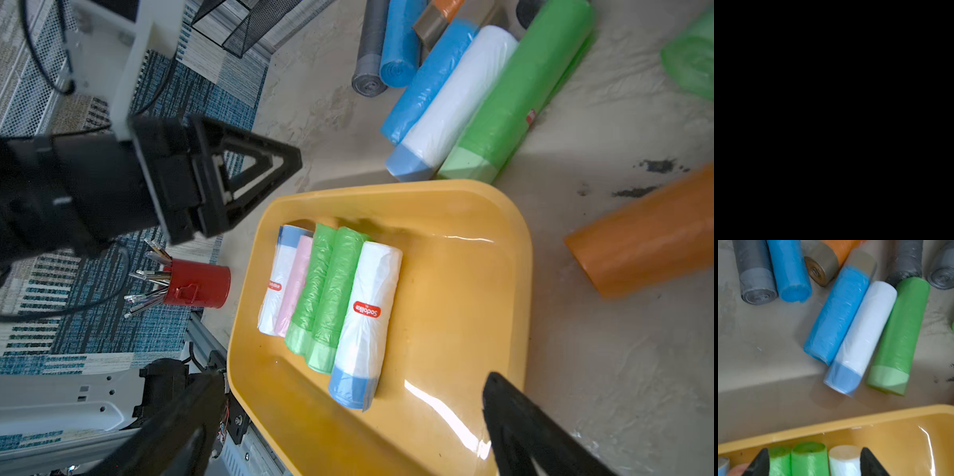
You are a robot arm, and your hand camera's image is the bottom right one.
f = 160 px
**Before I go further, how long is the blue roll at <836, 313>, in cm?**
14.9 centimeters.

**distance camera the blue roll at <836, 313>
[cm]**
21.0 centimeters.

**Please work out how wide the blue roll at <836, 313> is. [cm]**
4.2 centimeters.

